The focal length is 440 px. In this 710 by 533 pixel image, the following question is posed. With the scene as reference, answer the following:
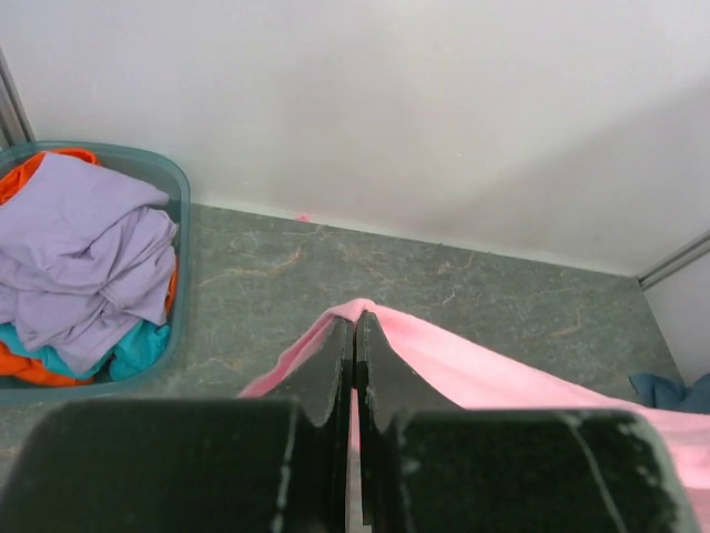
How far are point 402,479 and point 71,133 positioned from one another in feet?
2.384

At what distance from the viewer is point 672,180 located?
2.404 feet

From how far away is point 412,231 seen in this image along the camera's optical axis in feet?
2.664

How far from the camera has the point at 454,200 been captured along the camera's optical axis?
2.460 ft

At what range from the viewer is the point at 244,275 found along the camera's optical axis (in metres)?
0.662

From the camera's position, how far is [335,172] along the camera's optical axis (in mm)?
682

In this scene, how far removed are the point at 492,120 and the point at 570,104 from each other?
10.7cm

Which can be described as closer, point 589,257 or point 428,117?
point 428,117

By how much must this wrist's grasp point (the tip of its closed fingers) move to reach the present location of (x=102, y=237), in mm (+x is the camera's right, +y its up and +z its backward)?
(-290, 54, -337)

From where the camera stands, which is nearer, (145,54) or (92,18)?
(92,18)

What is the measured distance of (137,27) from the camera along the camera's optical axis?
1.594 feet

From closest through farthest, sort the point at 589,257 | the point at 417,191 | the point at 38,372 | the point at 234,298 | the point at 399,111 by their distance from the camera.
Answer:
the point at 38,372 < the point at 399,111 < the point at 234,298 < the point at 417,191 < the point at 589,257

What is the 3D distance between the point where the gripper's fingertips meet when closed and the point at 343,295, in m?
0.550

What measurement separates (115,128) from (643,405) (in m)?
0.970

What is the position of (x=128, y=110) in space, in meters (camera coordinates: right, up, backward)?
(-0.310, 0.209, -0.573)

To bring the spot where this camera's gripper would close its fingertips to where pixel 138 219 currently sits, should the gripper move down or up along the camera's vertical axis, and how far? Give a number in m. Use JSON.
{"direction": "up", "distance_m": 0.077}

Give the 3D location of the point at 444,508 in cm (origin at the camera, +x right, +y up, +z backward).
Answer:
(0.6, -1.6, -2.9)

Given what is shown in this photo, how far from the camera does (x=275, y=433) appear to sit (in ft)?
0.111

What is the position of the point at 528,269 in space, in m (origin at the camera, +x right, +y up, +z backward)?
(0.335, -0.002, -0.869)

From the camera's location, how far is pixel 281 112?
0.588m

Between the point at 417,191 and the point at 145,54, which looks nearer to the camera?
the point at 145,54

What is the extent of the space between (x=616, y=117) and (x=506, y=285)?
0.337m

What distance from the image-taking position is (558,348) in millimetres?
782

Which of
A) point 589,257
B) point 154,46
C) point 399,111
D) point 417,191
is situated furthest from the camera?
point 589,257

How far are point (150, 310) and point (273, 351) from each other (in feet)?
0.583

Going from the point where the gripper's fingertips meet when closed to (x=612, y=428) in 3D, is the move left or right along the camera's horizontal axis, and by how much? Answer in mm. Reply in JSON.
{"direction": "right", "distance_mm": 21}

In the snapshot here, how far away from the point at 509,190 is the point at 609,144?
16.0 centimetres
